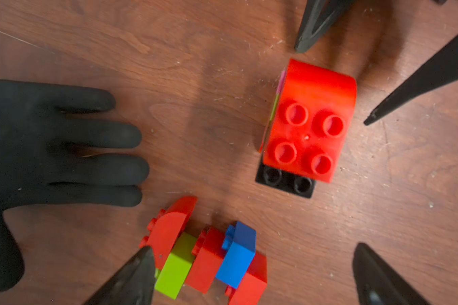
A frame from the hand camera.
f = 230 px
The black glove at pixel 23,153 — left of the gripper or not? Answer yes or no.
Yes.

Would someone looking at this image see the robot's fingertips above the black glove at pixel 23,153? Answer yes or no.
No.

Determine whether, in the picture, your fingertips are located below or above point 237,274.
In the picture, the fingertips are above point 237,274.

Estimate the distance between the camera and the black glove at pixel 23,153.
Somewhere near 17.8 centimetres.

